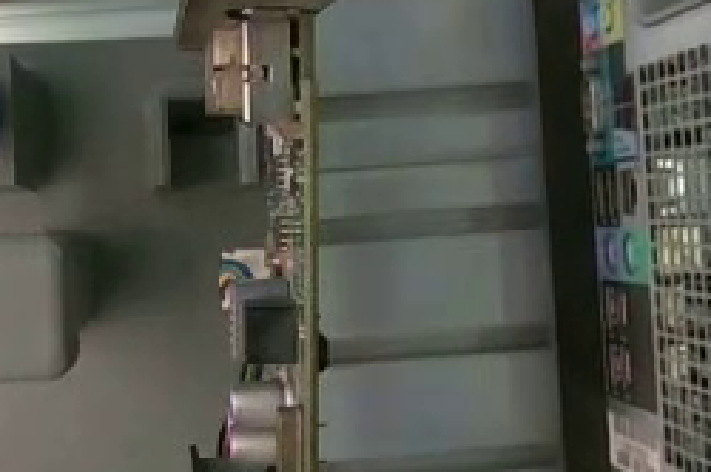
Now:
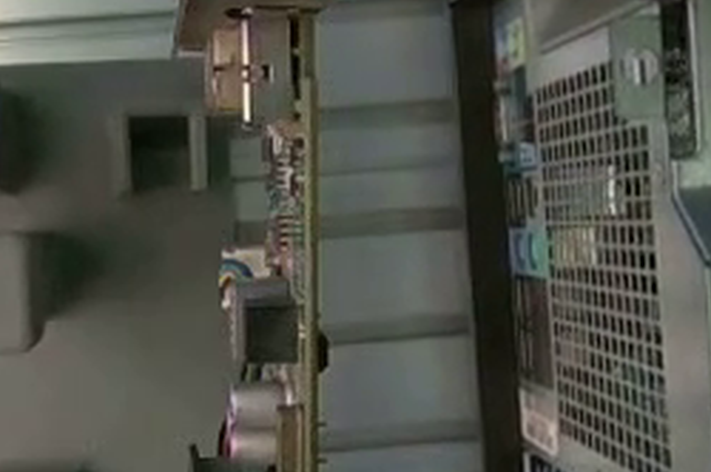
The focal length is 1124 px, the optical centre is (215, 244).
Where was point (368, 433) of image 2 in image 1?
[432, 460]
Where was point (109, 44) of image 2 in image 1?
[140, 19]
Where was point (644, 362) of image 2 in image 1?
out of view
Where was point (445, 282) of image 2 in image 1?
[520, 289]
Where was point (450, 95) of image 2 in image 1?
[528, 77]
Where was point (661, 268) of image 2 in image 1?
out of view
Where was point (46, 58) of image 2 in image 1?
[71, 34]
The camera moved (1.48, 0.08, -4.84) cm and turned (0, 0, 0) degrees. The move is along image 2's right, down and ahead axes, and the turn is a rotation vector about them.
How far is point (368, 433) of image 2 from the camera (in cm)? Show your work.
Match in image 1: (432, 460)
Lens distortion: small
With the camera's turn undone = (432, 460) rotated by (0, 0, 0) degrees = (432, 460)
Parallax in x = 432 − 368 = 64 px
Pixels from centre = 432 − 215 = 217 px
Depth = (focal length × move right − pixels from centre × move ahead) / parallax = (1124 × 1.48 − 217 × (-4.84)) / 64 = (1663.52 − (-1050.28)) / 64 = 2713.8 / 64 = 42.4 cm
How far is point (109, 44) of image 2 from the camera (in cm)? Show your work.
Match in image 1: (140, 19)
Lens distortion: small
With the camera's turn undone = (140, 19) rotated by (0, 0, 0) degrees = (140, 19)
Parallax in x = 140 − 109 = 31 px
Pixels from centre = 140 − 215 = -75 px
Depth = (focal length × move right − pixels from centre × move ahead) / parallax = (1124 × 1.48 − (-75) × (-4.84)) / 31 = (1663.52 − 363) / 31 = 1300.52 / 31 = 42.0 cm
